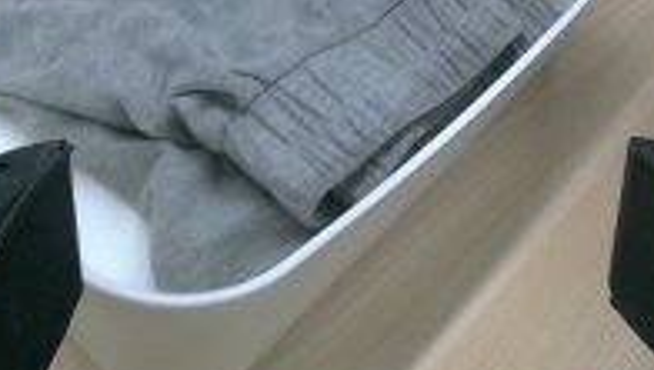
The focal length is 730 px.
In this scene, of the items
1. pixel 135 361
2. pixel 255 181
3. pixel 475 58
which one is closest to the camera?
pixel 135 361

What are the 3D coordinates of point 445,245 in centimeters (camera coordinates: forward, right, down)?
(28.2, 4.5, 2.2)

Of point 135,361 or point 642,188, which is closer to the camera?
point 642,188

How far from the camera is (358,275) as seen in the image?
10.58 inches

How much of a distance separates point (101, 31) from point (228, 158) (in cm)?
7.5

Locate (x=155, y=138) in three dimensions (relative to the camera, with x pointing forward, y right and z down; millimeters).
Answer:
(252, -61, -17)

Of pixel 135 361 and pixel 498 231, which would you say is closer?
pixel 135 361

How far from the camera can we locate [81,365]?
0.768 feet

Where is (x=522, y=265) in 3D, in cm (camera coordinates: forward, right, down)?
(28.3, 7.4, 3.0)

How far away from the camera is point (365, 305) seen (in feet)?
0.86

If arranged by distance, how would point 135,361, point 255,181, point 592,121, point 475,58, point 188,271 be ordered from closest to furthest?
1. point 135,361
2. point 188,271
3. point 255,181
4. point 475,58
5. point 592,121

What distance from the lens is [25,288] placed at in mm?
79

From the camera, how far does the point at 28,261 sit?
80 millimetres

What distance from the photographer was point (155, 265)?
0.24m

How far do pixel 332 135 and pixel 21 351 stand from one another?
0.17 metres

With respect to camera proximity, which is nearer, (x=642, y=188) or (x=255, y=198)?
(x=642, y=188)

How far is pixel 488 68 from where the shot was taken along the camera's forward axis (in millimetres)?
292

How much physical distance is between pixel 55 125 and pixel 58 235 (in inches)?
7.39

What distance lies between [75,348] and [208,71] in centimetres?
10.1

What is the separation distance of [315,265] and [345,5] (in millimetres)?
136

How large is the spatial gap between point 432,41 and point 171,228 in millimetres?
124

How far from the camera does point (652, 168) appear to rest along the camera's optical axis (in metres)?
0.09

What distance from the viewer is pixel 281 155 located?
239 millimetres
